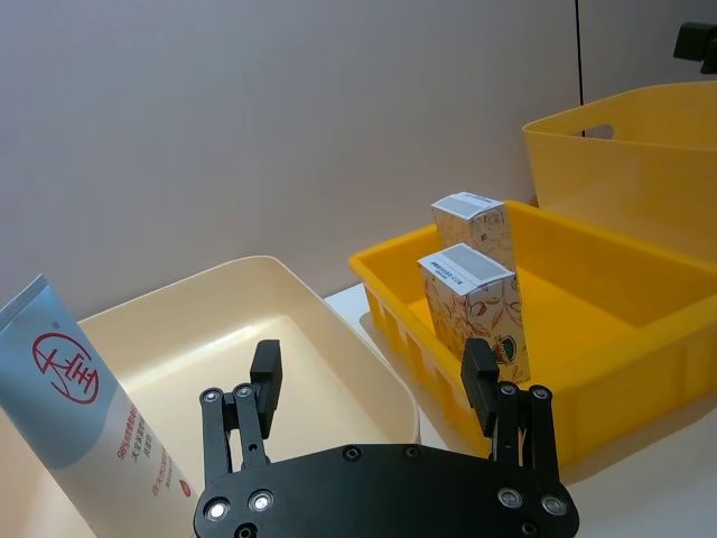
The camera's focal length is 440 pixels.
closer one (the tube at (x=78, y=414), pixel (x=271, y=501)) - Pixel (x=271, y=501).
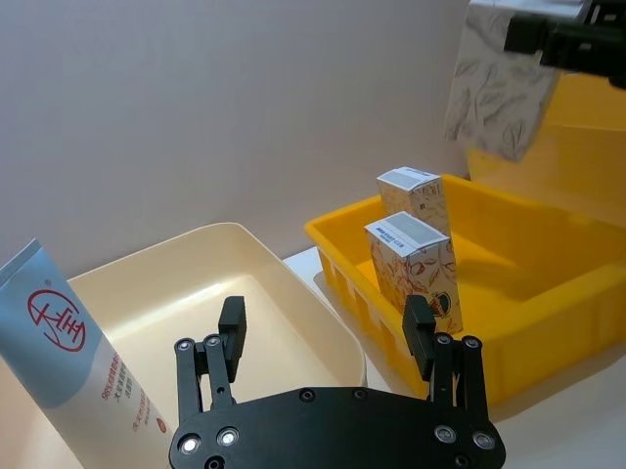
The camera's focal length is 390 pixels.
closer one (pixel (x=291, y=130), the blue tube at (x=59, y=342)) - The blue tube at (x=59, y=342).
